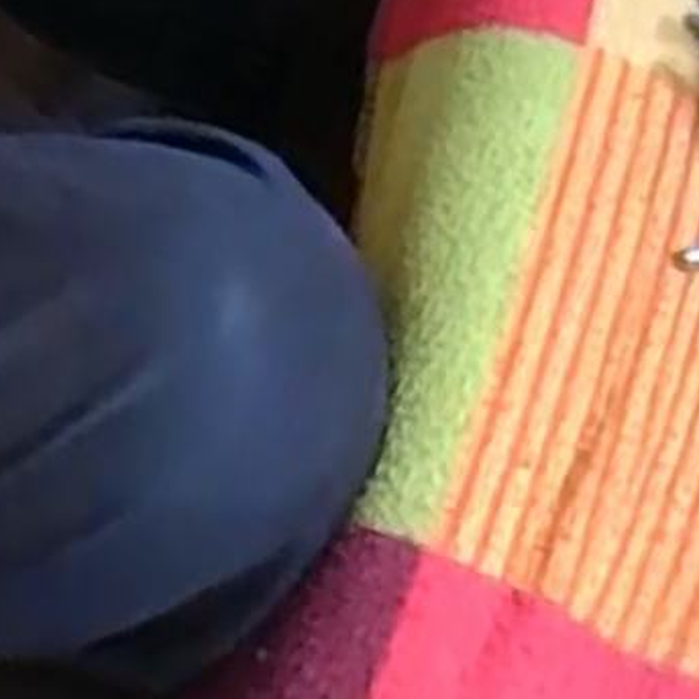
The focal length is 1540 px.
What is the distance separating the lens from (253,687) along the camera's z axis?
42.8cm

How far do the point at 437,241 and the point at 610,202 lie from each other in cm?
5.7

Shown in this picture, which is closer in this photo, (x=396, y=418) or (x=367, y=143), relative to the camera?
(x=396, y=418)

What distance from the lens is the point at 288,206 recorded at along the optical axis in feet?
1.364

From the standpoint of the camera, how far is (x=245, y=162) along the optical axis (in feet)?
1.396

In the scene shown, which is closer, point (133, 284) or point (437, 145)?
point (133, 284)

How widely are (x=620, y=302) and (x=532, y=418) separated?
52 millimetres

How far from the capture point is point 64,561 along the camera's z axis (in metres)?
0.397

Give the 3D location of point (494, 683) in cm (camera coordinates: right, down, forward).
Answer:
(3.8, 8.9, 42.5)

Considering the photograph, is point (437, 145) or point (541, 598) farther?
point (437, 145)

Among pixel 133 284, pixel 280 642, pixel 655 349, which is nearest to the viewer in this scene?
pixel 133 284

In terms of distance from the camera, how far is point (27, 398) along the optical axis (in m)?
0.372

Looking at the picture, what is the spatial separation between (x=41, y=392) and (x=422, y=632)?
0.125 m

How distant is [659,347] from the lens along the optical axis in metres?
0.485

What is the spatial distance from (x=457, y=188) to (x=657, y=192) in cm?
6.4

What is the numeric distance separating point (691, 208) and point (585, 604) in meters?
0.134

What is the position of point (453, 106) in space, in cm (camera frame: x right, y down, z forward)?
(3.3, -7.8, 49.9)

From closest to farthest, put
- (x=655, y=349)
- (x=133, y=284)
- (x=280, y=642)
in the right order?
(x=133, y=284) → (x=280, y=642) → (x=655, y=349)

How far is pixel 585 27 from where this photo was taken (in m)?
0.507

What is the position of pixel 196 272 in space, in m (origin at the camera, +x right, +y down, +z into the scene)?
(-0.038, -0.019, 0.380)

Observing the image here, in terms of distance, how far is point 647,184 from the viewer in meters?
0.497

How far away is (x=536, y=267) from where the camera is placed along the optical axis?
47.2cm

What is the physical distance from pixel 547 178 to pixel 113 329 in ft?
0.556
